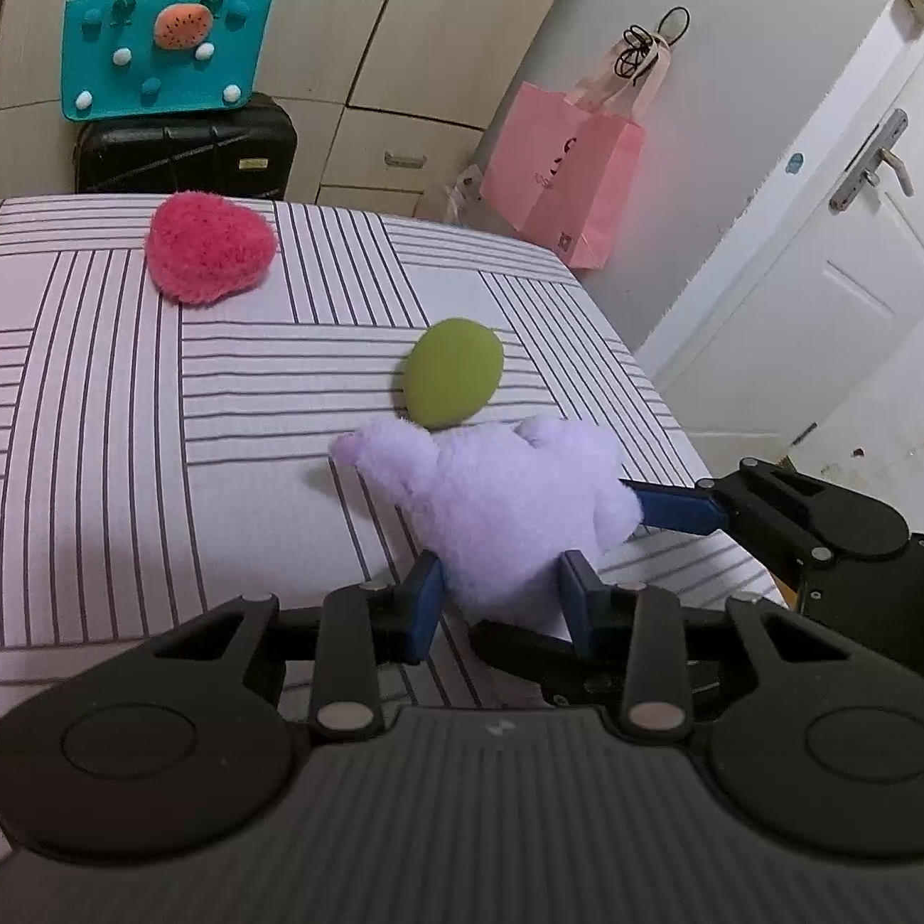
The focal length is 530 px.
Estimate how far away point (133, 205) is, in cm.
23.0
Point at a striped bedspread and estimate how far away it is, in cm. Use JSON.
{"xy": [126, 463], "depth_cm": 15.1}
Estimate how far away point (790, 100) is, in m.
0.534
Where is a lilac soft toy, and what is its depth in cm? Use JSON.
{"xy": [497, 498], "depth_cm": 15.2}
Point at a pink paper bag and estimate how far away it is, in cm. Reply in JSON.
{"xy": [563, 158], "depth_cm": 80.7}
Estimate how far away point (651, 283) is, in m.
0.785
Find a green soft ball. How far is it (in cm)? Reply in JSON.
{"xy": [453, 370], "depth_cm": 21.4}
